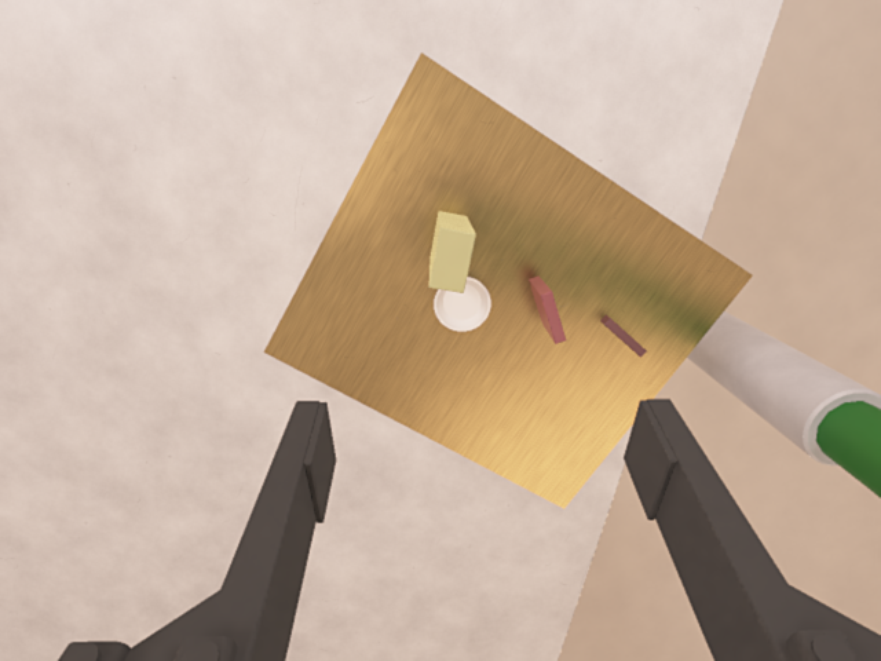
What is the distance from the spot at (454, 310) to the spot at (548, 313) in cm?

About 10 cm

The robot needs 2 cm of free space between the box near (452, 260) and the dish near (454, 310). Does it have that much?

No

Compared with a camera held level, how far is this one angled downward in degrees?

About 71 deg

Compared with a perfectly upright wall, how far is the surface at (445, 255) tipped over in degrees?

About 90 deg

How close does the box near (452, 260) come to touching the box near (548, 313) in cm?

About 7 cm

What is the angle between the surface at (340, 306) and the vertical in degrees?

About 90 deg

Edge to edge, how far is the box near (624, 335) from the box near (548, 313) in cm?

About 5 cm

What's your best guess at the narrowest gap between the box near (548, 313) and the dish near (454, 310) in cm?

About 4 cm

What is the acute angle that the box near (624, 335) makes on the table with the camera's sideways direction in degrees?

About 41 deg

